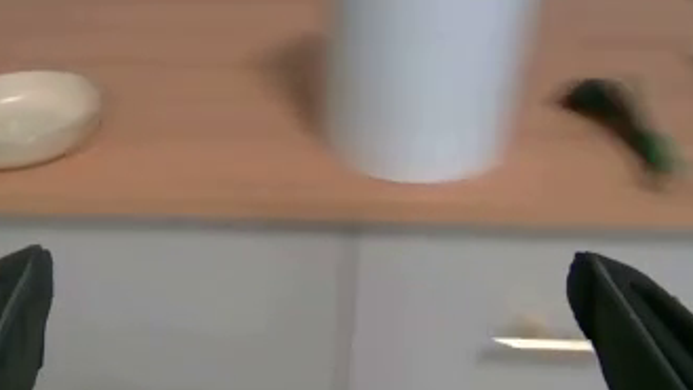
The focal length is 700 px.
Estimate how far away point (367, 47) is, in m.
0.455
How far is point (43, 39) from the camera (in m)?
0.739
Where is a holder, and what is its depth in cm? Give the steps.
Location: (432, 43)
Endpoints: (330, 38), (525, 49)
Apparent size = √((525 - 330)² + (49 - 38)²) = 195 px
Physical size ≈ 13.1 cm
Depth = focal length · physical size / apparent size = 700 · 13.1 / 195 = 47.0 cm
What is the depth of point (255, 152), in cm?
53.3
